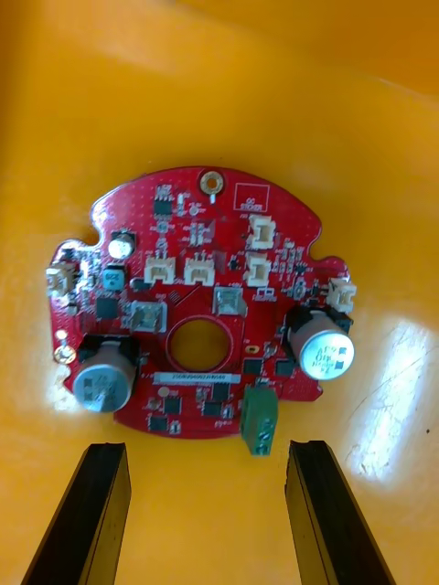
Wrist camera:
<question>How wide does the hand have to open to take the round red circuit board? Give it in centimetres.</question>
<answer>approx. 8.4 centimetres</answer>
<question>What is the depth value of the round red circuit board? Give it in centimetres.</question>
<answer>approx. 11.0 centimetres</answer>
